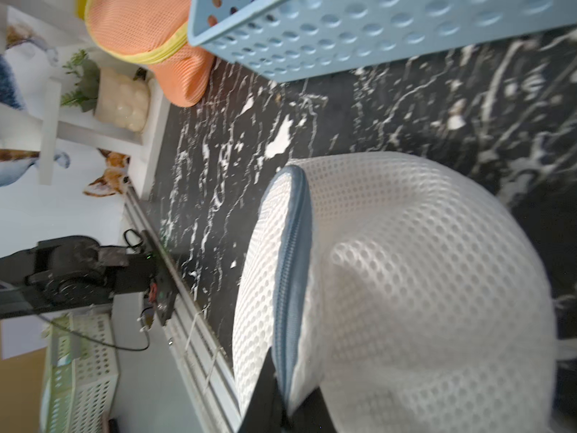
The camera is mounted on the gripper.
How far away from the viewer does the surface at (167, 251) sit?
Around 41.2 cm.
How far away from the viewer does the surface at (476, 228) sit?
Around 8.5 cm.
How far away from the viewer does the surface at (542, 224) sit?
Around 10.3 cm.
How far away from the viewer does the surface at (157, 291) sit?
Around 40.3 cm.
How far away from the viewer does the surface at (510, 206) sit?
Around 11.1 cm.
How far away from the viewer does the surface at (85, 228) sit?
Around 62.7 cm.
